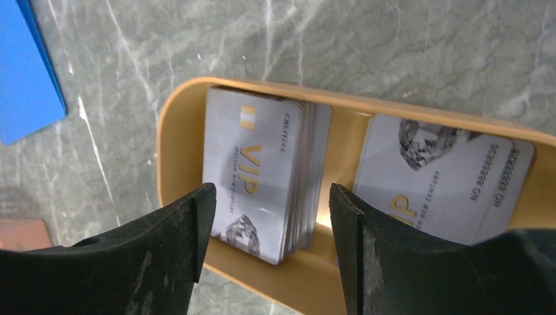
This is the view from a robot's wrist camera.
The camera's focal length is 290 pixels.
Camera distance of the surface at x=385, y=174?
The surface at x=385, y=174 sits about 135mm away.

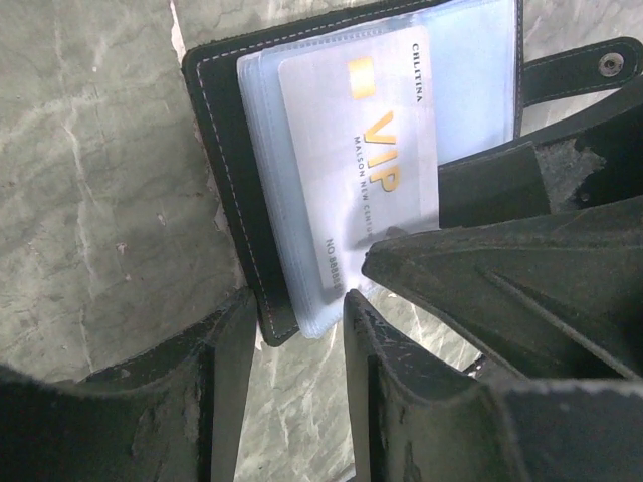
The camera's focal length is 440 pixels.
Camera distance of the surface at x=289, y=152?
The surface at x=289, y=152 sits about 128mm away.

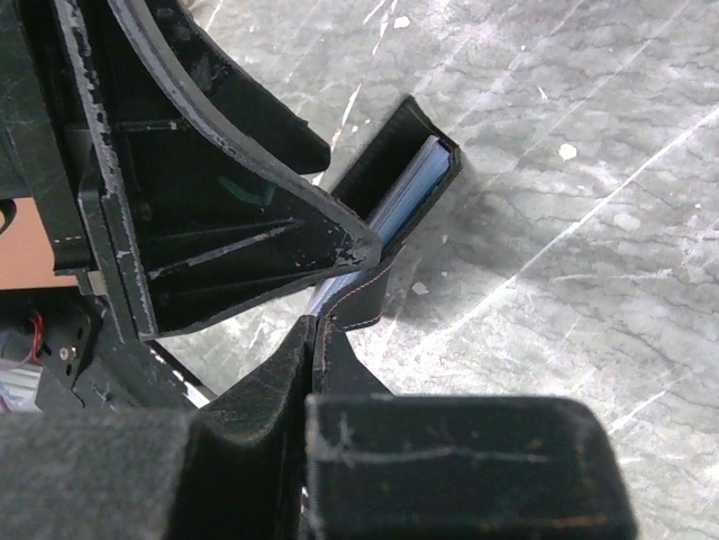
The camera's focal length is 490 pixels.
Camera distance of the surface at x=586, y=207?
The surface at x=586, y=207 sits about 219mm away.

